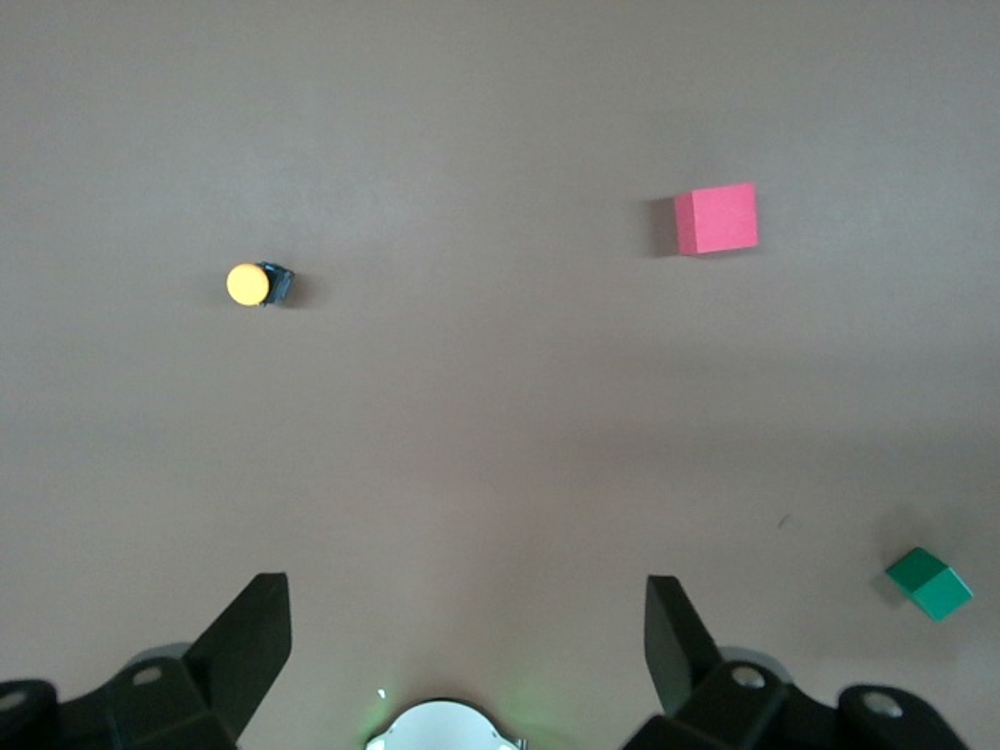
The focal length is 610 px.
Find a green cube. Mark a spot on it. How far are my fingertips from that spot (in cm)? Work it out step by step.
Where the fingertips would meet: at (466, 610), depth ≈ 16.4 cm
Green cube: at (925, 578), depth ≈ 66.7 cm
Forward = object depth - fingertip depth = 66.7 - 16.4 = 50.3 cm
Right of the fingertips ≈ 47.8 cm
Down from the fingertips ≈ 15.7 cm
Straight-line distance = sqrt(forward^2 + right^2 + down^2) = sqrt(50.3^2 + 47.8^2 + 15.7^2) = 71.1 cm
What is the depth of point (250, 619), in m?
0.129
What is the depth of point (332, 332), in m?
0.654
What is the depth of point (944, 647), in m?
0.727
